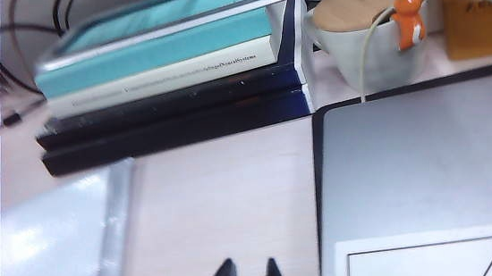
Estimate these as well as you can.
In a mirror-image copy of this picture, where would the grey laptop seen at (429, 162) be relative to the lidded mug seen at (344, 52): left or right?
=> Left
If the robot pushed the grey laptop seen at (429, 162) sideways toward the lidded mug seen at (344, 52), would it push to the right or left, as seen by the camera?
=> Left
